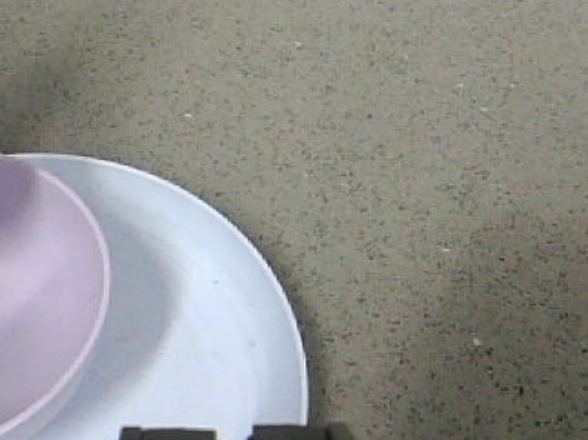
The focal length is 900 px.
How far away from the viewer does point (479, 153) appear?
469 mm

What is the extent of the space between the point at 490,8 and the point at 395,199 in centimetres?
16.0

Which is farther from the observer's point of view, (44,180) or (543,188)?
(543,188)

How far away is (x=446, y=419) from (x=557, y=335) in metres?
0.069

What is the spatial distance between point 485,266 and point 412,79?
12.4 cm

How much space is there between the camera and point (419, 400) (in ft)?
1.245

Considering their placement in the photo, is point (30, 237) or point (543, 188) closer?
point (30, 237)

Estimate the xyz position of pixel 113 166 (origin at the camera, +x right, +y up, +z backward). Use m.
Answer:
(-0.080, 0.024, -0.400)

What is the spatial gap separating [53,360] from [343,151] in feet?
0.600

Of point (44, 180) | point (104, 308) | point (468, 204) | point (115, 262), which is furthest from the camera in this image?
point (468, 204)

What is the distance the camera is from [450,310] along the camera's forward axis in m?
0.409

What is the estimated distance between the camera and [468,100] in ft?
1.615

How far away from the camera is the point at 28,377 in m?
0.354

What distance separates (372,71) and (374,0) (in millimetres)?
60

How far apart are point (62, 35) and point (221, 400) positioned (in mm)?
239

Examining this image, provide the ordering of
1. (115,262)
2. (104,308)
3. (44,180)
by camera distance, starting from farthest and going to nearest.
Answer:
(115,262), (44,180), (104,308)

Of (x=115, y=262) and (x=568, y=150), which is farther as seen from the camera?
(x=568, y=150)

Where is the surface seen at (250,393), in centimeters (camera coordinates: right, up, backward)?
(-1.7, -7.0, -36.3)

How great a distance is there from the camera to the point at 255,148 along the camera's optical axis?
45.6 centimetres

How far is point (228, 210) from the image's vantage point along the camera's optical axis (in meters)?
0.430

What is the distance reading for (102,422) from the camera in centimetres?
35.2

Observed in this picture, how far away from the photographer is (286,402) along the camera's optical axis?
0.346m

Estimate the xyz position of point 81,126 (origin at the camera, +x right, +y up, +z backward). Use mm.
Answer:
(-107, 47, -455)
